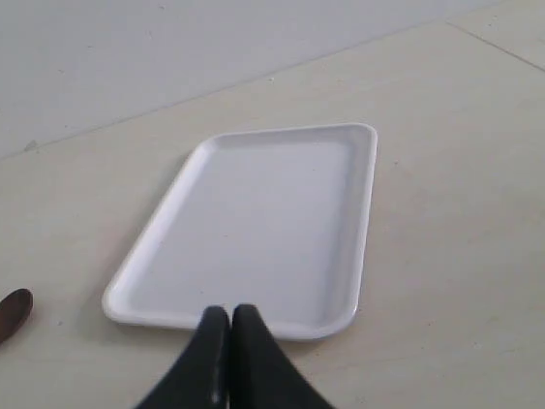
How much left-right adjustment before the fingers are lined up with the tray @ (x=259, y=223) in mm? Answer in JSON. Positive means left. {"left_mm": -27}
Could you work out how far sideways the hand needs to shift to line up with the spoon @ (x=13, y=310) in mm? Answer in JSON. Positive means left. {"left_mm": 176}
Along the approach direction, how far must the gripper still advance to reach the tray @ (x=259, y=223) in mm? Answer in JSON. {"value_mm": 282}
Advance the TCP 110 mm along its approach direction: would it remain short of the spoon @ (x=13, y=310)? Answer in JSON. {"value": true}
